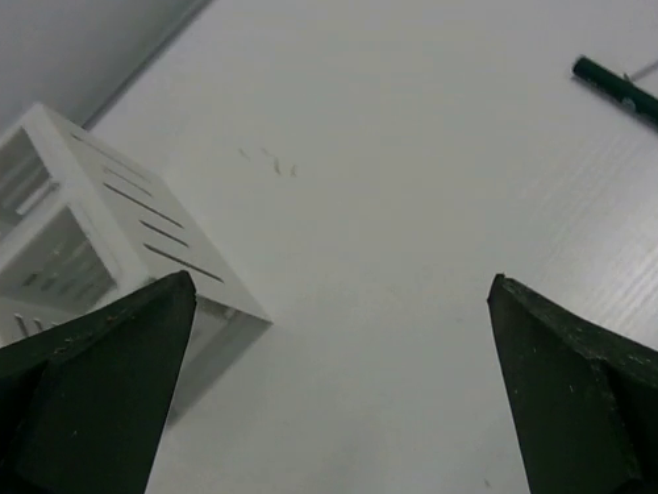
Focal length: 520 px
Operator: please estimate depth for point (9,490)
(in cm)
Robot: 8
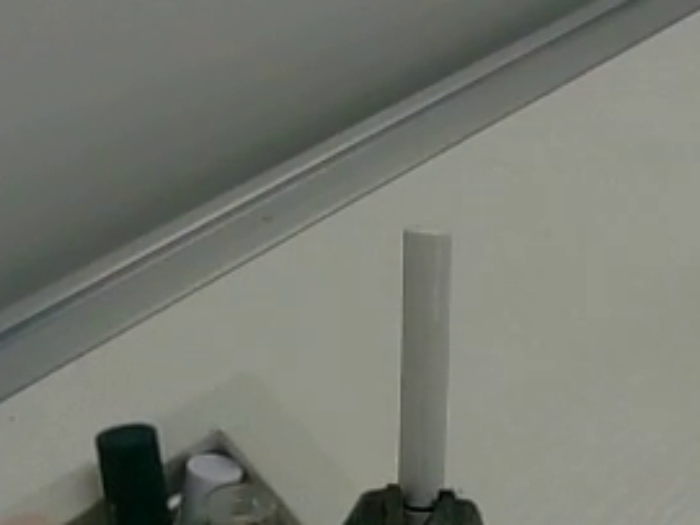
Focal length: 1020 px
Operator: please estimate depth for point (386,234)
(in cm)
Robot: 45
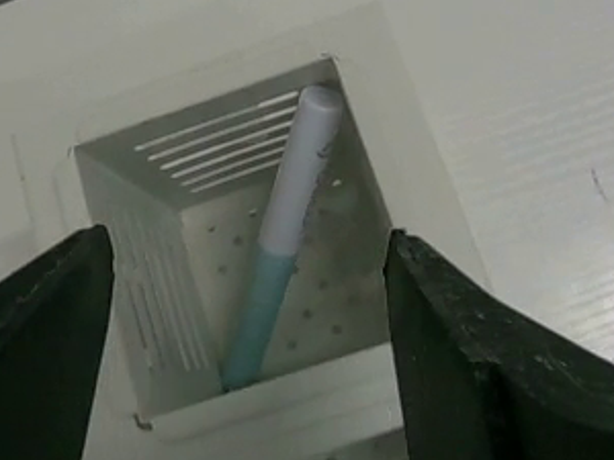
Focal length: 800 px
Operator: please estimate depth for point (308,115)
(in cm)
Robot: 21
